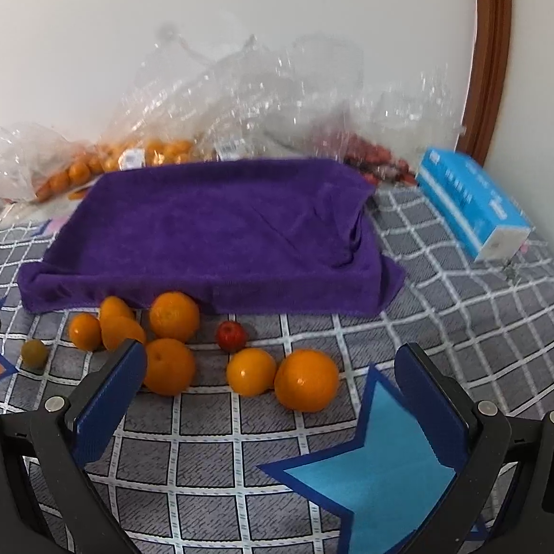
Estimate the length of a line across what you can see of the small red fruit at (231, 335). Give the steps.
Real size: about 2.4 cm
Opposite edges: (220, 348), (242, 325)
Size in pixels = sqrt((242 - 220)^2 + (348 - 325)^2) = 32 px
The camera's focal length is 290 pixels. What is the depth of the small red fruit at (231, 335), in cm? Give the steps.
Distance from the camera = focal length * real size / size in pixels = 290 * 2.4 / 32 = 21.8 cm
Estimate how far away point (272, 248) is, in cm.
29.1
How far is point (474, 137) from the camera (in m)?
0.470
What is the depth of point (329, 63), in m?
0.263
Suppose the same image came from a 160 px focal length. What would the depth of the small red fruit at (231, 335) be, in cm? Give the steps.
Distance from the camera = focal length * real size / size in pixels = 160 * 2.4 / 32 = 12.0 cm
